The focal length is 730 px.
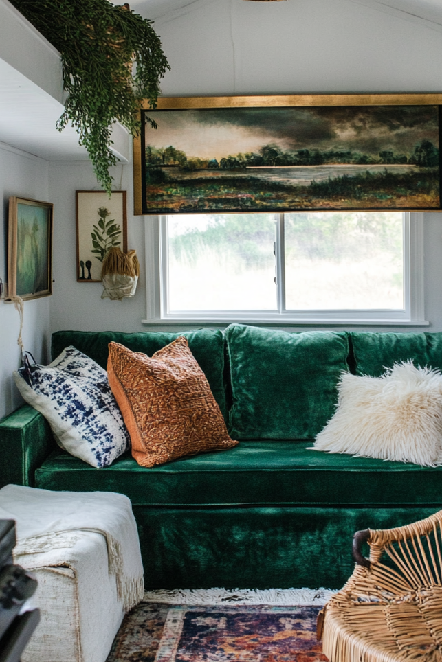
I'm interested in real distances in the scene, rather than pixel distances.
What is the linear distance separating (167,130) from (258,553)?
7.36ft

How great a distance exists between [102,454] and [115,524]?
494mm

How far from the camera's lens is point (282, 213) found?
3.92 metres

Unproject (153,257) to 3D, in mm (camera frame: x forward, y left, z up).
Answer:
(4051, 373, 407)

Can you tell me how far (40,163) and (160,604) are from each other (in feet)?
7.62

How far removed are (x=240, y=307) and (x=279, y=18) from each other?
5.17 feet

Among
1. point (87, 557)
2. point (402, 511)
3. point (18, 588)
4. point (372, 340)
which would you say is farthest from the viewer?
point (372, 340)

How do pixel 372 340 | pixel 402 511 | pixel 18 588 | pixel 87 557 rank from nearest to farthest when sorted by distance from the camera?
pixel 18 588, pixel 87 557, pixel 402 511, pixel 372 340

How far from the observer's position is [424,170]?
3801mm

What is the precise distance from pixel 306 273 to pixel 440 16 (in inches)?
58.7

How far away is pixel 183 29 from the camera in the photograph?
154 inches

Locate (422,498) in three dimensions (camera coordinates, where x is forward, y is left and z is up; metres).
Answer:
(2.99, -0.83, -0.69)

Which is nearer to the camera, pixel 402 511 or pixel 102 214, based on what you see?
pixel 402 511

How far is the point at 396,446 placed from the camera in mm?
3076

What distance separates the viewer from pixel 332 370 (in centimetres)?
355

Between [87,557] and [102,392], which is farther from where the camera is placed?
[102,392]

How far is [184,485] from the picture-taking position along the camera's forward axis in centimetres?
308

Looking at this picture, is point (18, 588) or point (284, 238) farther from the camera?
point (284, 238)

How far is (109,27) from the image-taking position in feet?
8.43

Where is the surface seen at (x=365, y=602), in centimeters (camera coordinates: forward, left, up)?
(224, -44, -84)

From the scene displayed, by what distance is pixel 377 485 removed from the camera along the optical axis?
118 inches

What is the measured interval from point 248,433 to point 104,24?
195cm

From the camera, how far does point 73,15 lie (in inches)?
96.4
